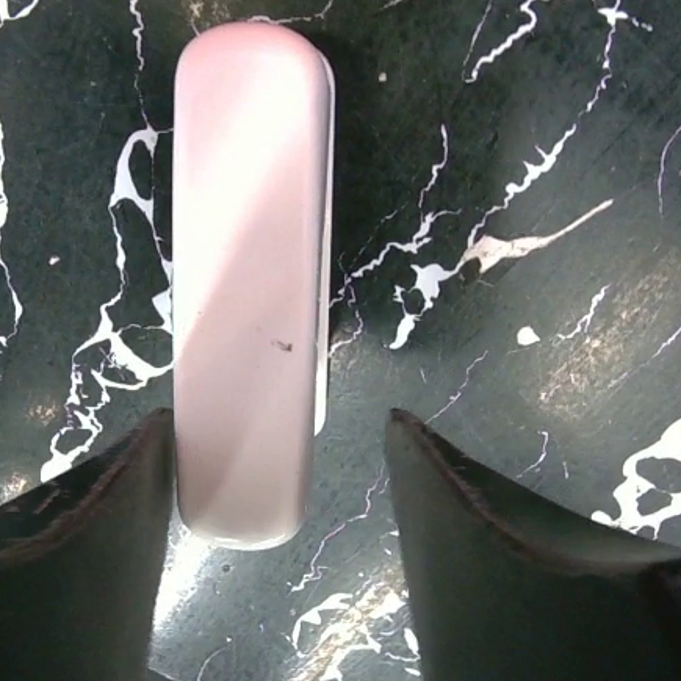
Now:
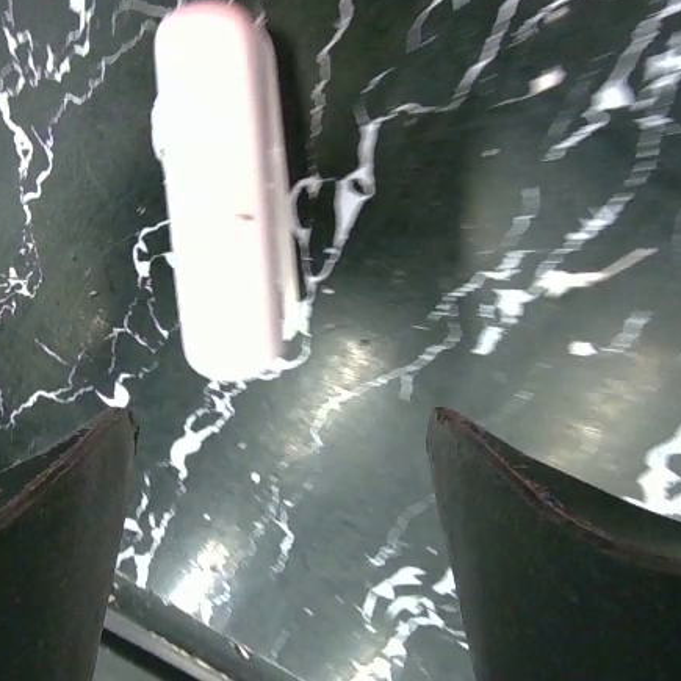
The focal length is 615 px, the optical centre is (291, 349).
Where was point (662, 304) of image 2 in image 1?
[633, 274]
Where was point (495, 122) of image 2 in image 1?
[385, 32]
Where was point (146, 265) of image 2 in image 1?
out of view
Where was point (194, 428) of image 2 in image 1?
[61, 448]
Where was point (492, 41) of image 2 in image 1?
out of view
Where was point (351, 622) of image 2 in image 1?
[279, 649]
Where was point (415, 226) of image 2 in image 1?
hidden
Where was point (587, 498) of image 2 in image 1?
on the gripper
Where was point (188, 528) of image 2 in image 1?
hidden
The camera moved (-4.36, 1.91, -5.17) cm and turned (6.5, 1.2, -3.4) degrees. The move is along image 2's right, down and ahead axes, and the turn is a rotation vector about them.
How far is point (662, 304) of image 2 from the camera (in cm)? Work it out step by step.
In image 1: (633, 274)
Lens distortion: small
Without the rotation = (633, 274) rotated by (-6.5, -1.2, 3.4) degrees = (616, 364)
Disparity in y = 364 - 304 = 60 px
Pixels from centre = 364 - 349 = 15 px
Depth = (focal length × move down - pixels from centre × move ahead) / disparity = (615 × 1.91 - 15 × (-5.17)) / 60 = (1174.65 - (-77.55)) / 60 = 1252.2 / 60 = 20.9 cm
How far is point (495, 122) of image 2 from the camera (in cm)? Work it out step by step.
In image 1: (385, 32)
Lens distortion: small
Without the rotation = (385, 32) rotated by (-6.5, -1.2, 3.4) degrees = (383, 122)
Disparity in x = 383 - 495 = -112 px
Pixels from centre = 383 - 291 = 92 px
Depth = (focal length × move right - pixels from centre × move ahead) / disparity = (615 × (-4.36) - 92 × (-5.17)) / (-112) = (-2681.4 - (-475.64)) / (-112) = -2205.76 / (-112) = 19.7 cm
